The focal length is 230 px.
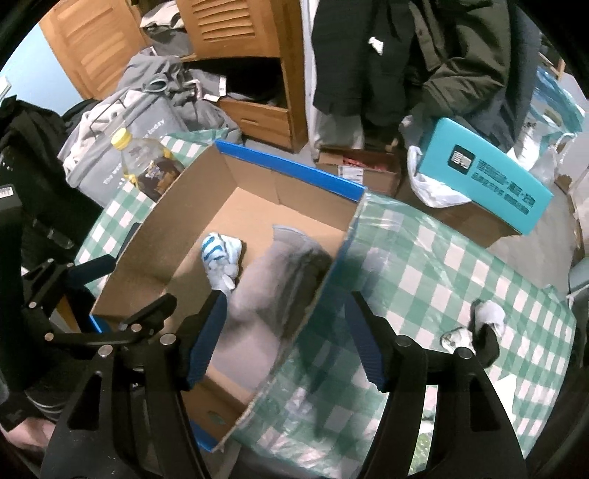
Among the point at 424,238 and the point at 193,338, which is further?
the point at 424,238

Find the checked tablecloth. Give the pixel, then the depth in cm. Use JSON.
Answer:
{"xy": [442, 265], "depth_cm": 27.5}

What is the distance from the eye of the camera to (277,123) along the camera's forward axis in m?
0.76

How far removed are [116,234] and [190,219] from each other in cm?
23.6

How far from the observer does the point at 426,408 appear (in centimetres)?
20.3

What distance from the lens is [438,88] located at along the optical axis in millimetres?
277

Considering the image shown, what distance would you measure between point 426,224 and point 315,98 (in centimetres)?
38.7

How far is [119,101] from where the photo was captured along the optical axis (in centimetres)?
38.8

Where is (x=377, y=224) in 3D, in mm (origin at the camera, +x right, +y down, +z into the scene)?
(134, -19, 311)

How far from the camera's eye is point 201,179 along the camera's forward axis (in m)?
0.31

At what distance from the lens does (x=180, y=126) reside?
1.787 feet

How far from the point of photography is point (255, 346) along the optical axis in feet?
0.76

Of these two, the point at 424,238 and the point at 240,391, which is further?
the point at 424,238

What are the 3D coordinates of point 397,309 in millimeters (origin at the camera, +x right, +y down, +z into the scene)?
(146, 93, 262)

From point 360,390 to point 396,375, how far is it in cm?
22.8

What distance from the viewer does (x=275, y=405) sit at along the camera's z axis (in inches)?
8.96

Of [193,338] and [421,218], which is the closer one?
[193,338]

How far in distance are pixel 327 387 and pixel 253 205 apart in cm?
29.1
